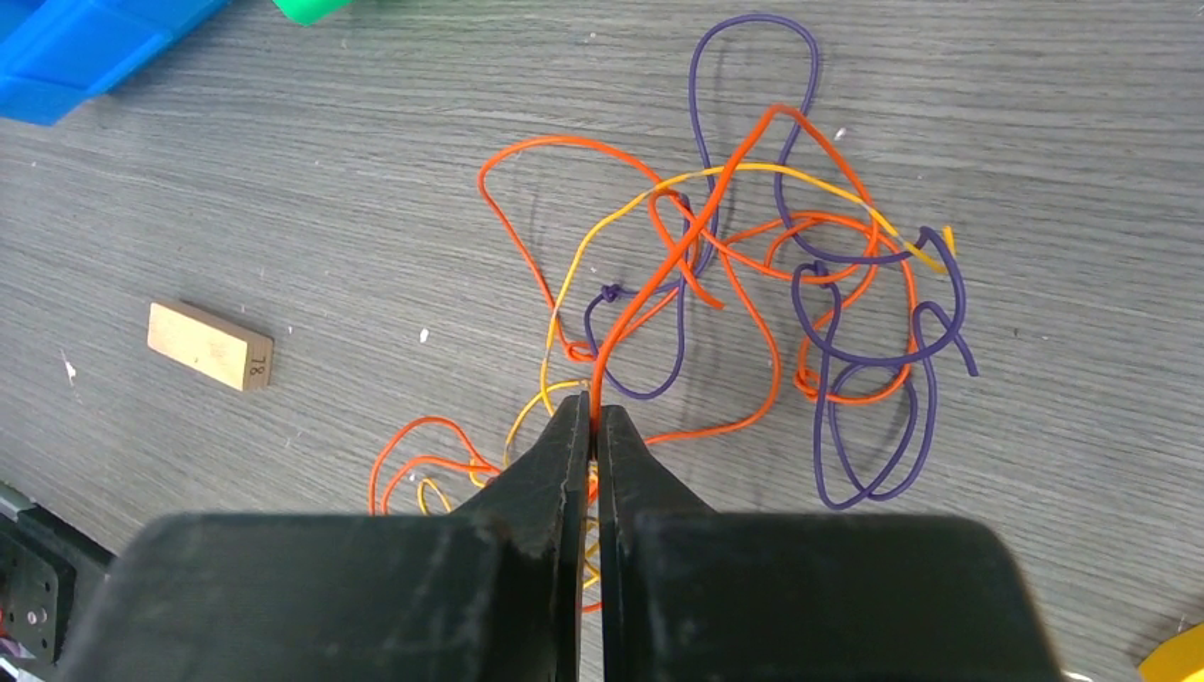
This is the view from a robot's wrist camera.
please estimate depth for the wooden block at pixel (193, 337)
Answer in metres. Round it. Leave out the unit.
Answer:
0.30
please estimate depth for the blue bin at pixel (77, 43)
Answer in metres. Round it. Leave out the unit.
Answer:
0.27
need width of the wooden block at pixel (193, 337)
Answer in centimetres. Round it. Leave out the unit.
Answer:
3
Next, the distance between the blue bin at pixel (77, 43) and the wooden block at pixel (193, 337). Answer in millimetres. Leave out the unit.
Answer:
136
